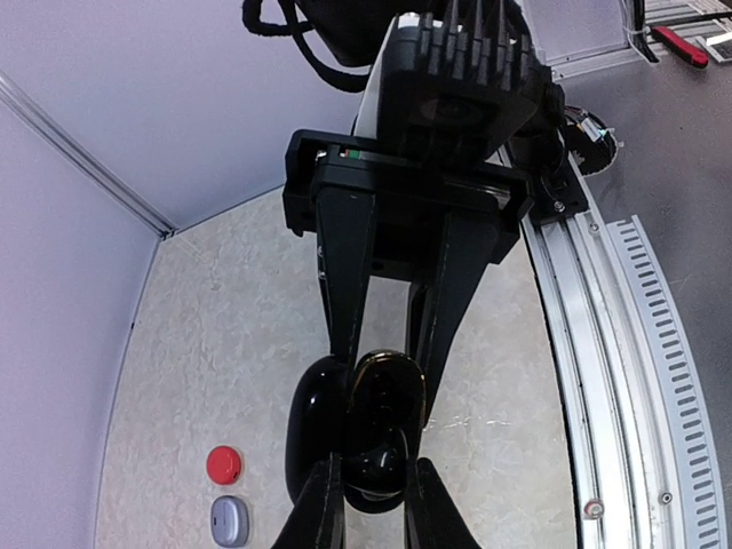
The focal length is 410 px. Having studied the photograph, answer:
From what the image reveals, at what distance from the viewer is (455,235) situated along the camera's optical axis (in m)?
0.14

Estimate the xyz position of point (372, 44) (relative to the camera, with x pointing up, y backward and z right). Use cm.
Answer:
(10.9, -16.9, 0.2)

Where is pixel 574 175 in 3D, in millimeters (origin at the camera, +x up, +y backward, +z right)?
(115, -418, 241)

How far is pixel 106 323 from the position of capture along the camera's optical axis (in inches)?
26.77

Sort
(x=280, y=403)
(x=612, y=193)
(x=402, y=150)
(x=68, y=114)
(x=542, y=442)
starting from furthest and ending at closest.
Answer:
(x=68, y=114) > (x=280, y=403) > (x=612, y=193) > (x=542, y=442) > (x=402, y=150)

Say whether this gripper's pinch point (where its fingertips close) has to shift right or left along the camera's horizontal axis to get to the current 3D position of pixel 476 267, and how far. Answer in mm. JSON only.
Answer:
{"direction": "right", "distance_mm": 37}

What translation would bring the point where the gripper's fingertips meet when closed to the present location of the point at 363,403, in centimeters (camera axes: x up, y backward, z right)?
(1.5, -1.5, -0.2)

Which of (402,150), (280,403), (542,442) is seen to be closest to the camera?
(402,150)

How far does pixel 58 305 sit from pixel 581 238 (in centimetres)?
82.0

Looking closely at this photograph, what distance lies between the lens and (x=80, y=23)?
1.490 ft

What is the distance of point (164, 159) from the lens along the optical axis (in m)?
0.72

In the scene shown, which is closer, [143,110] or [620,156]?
[620,156]

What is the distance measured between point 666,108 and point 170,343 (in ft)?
2.71

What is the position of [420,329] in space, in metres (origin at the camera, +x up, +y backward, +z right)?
(-0.019, -0.140, 0.019)

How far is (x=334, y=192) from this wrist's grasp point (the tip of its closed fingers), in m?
0.09

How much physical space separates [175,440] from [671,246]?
0.66m

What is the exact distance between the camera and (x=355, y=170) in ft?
0.47

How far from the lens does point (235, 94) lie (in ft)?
2.01

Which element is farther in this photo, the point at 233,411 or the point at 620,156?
the point at 233,411

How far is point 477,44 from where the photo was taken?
72 mm

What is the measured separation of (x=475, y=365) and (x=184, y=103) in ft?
2.05

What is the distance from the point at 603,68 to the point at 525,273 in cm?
38.2

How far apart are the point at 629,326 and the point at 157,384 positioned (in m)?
0.65

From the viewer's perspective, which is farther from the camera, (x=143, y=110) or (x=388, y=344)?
(x=143, y=110)

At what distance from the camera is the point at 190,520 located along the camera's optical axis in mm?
419

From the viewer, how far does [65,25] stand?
1.478ft

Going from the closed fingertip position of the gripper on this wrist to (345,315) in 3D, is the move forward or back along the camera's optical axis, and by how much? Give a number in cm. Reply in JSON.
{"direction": "forward", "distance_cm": 3.8}
